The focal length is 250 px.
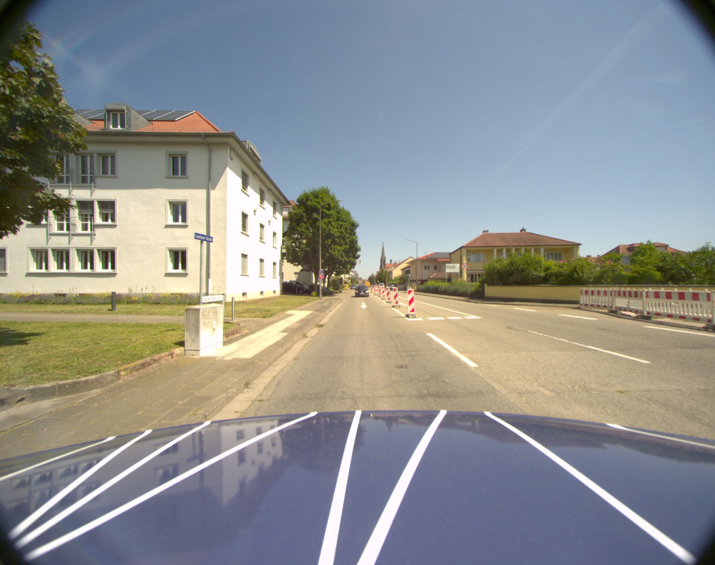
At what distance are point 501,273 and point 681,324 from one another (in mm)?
11351

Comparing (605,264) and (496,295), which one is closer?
(605,264)

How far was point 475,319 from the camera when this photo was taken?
10612mm

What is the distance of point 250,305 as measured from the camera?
15660 mm

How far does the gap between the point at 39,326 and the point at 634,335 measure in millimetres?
18198

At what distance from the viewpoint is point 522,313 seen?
39.6 feet

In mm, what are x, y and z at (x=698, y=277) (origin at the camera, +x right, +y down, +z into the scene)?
(18951, -409, 14002)

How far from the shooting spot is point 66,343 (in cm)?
579

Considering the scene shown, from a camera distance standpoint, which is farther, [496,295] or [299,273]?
[299,273]

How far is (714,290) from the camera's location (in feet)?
39.1

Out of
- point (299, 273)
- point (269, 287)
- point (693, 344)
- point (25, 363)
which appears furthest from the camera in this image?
point (299, 273)

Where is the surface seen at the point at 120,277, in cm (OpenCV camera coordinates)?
(-1485, -48, 1564)

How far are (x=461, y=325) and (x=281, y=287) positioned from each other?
70.4 feet

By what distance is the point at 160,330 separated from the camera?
7961mm

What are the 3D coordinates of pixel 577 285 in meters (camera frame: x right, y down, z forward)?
(13.27, 0.00, 15.22)

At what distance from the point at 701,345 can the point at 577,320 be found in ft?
13.1

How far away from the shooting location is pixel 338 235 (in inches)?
1049

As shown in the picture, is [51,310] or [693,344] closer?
[693,344]

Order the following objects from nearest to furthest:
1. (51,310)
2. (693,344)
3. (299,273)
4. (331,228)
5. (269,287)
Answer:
(693,344), (51,310), (269,287), (331,228), (299,273)

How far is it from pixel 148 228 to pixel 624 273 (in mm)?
28205

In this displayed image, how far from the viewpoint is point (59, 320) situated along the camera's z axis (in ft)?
31.6

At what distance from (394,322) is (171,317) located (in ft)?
31.2

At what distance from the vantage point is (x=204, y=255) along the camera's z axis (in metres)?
15.7
